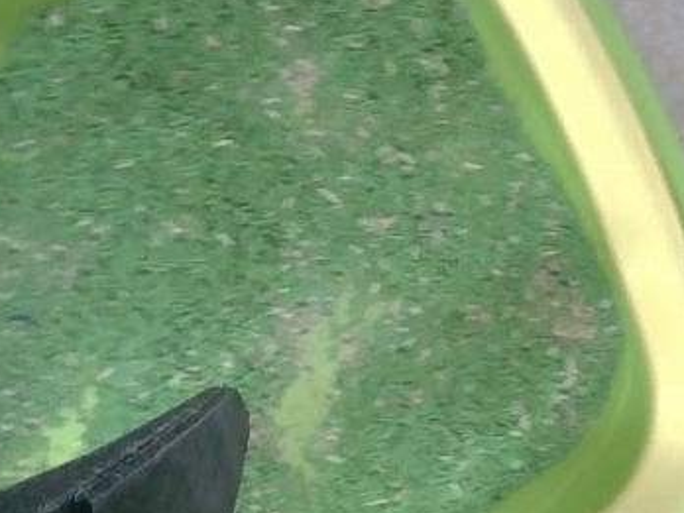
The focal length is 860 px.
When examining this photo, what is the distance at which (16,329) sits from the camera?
0.34 metres

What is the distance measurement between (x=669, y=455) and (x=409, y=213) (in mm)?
139

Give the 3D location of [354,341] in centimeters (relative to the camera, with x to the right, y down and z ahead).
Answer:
(0.6, 3.3, 33.4)

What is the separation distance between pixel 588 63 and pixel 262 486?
0.20 meters

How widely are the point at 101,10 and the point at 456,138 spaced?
13.9cm

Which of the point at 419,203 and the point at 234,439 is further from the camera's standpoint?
the point at 419,203

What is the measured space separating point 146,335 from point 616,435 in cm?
18.2

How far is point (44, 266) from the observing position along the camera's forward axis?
1.118 feet

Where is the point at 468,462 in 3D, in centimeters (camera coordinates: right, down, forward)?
(5.0, 8.1, 32.8)

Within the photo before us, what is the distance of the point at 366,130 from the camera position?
0.34 m

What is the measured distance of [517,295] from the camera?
1.086 feet

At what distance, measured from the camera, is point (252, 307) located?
0.33 metres

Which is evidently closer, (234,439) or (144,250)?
(234,439)

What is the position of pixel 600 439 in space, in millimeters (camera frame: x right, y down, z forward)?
(101, 72, 322)

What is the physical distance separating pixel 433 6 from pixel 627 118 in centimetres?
12.6

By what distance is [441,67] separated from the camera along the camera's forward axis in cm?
33.5

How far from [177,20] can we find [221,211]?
73 mm

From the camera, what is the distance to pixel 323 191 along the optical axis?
1.102 feet

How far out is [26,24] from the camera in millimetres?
343

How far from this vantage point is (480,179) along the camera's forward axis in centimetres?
33.3

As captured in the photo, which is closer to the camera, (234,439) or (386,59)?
(234,439)
